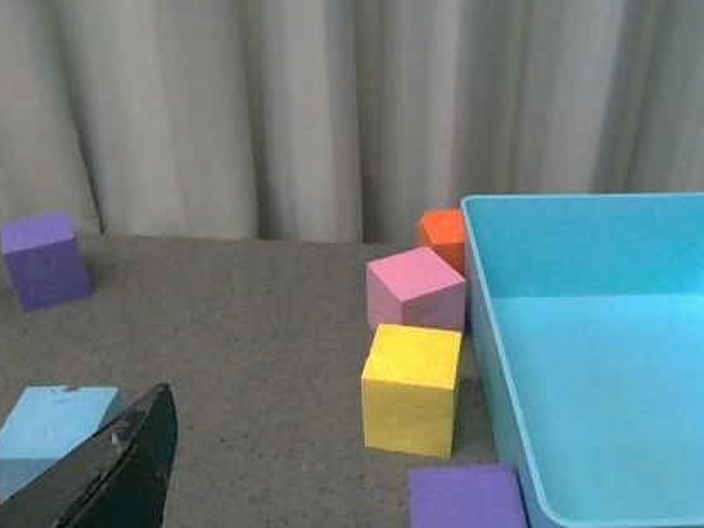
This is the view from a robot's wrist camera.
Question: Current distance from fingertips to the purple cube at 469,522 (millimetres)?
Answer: 269 millimetres

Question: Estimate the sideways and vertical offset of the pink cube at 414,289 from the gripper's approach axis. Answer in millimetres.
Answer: 14 millimetres to the right; 213 millimetres down

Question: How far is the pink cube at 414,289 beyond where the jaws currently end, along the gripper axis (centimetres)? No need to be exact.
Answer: 36 centimetres

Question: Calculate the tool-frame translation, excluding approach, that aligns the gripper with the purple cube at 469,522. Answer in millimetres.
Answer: 34 millimetres to the right; 220 millimetres down

